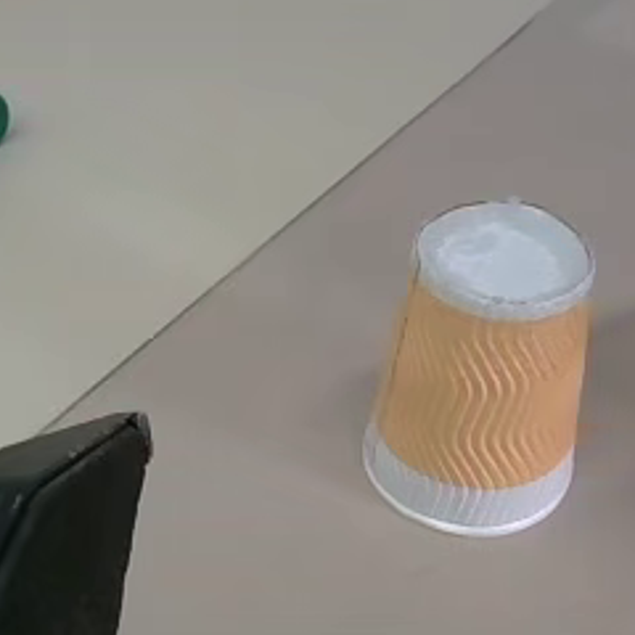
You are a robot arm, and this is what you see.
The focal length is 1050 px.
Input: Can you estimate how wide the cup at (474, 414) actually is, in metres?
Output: 0.059
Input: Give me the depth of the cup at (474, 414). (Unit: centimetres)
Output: 30.4
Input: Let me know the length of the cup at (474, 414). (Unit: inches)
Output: 4.0
